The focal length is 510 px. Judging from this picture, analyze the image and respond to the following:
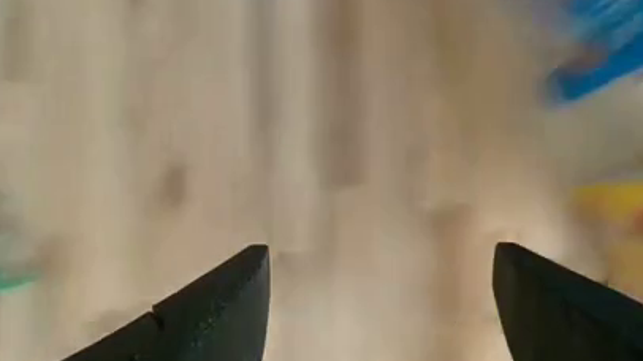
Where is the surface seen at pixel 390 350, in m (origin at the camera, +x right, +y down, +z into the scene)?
(0.054, 0.132, 0.400)

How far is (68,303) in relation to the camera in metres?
0.416

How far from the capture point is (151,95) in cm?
42.2

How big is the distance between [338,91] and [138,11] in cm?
17.8

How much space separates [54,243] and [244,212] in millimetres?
156

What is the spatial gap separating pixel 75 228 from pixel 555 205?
383 mm

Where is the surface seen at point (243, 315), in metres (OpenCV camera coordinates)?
(-0.013, 0.022, 0.085)

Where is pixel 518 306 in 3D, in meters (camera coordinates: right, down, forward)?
(0.036, 0.023, 0.091)

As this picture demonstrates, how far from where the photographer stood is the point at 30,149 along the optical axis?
0.425 metres

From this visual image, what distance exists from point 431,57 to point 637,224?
0.807ft

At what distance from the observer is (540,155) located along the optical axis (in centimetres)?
40.1

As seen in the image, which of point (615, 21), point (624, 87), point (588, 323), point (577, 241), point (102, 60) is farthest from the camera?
point (102, 60)

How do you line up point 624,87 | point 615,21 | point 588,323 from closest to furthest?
1. point 588,323
2. point 615,21
3. point 624,87

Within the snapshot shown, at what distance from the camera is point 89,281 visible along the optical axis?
41.6 cm

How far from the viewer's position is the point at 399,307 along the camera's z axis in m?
0.401

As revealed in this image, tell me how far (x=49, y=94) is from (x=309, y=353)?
29.8 centimetres

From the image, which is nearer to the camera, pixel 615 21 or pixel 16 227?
pixel 615 21

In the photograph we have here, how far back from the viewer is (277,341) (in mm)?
405

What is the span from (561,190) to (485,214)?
0.063 m

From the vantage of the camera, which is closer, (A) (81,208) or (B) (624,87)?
(B) (624,87)

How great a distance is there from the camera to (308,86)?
0.415m

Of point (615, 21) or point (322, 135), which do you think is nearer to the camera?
point (615, 21)

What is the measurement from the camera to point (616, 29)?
18.6cm
